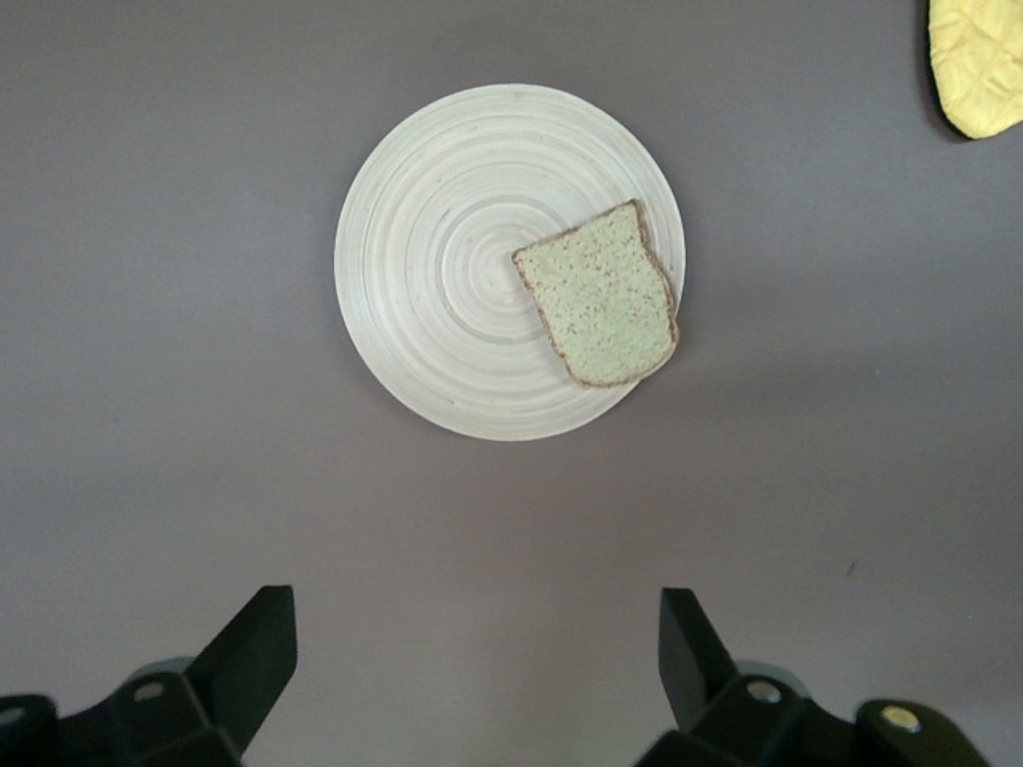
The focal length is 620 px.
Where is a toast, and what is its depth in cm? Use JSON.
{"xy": [600, 294], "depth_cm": 53.4}
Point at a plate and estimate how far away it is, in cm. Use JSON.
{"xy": [440, 258], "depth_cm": 56.3}
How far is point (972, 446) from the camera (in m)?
0.600
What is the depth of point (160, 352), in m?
0.590
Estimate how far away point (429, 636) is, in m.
0.647
